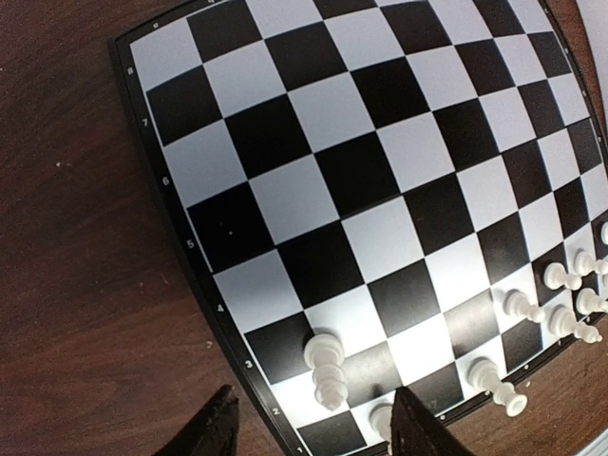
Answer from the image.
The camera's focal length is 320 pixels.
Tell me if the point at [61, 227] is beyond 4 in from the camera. Yes
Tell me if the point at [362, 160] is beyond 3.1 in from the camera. Yes
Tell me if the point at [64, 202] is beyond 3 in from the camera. Yes
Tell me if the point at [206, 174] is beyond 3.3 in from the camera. Yes
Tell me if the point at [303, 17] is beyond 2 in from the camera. Yes
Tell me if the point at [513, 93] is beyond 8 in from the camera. No
